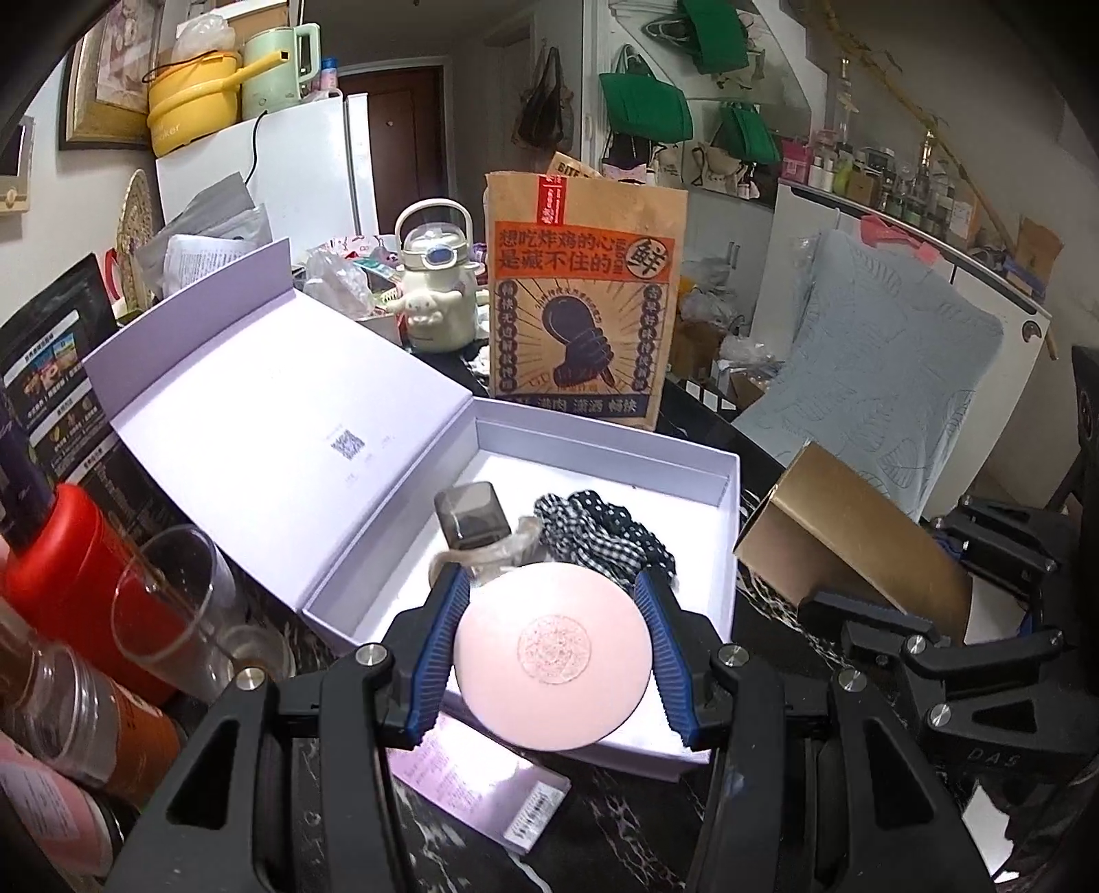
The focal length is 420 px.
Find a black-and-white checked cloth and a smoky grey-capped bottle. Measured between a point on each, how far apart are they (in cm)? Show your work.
Black-and-white checked cloth: at (605, 536), depth ~ 26.4 cm
Smoky grey-capped bottle: at (474, 523), depth ~ 27.3 cm
Offset across the image ~ 8.5 cm
Depth offset = 27.3 - 26.4 = 0.9 cm
Straight-line distance = sqrt(offset across the image**2 + depth offset**2) = sqrt(8.5**2 + 0.9**2) = 8.5 cm
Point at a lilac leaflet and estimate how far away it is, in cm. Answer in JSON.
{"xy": [481, 784], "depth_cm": 16.8}
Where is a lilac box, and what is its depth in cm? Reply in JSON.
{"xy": [605, 440], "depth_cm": 32.9}
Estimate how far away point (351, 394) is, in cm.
29.1
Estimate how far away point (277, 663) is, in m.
0.197
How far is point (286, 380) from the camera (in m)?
0.272
